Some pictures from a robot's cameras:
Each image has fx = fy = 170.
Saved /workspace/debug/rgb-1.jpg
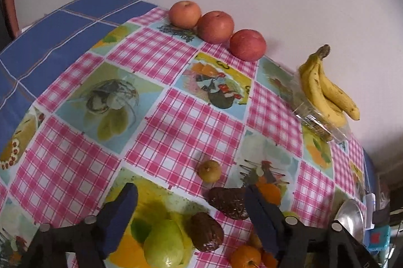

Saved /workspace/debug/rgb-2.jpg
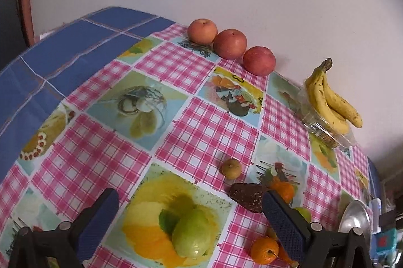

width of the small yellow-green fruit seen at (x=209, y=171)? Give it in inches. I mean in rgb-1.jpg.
Approx. 1.0 in
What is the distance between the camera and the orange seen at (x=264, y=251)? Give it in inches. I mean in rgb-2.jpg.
Approx. 6.0 in
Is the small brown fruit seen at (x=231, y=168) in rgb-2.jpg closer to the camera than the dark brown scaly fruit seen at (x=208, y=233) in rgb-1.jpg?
No
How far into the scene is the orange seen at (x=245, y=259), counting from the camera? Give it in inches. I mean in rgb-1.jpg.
Approx. 5.7 in
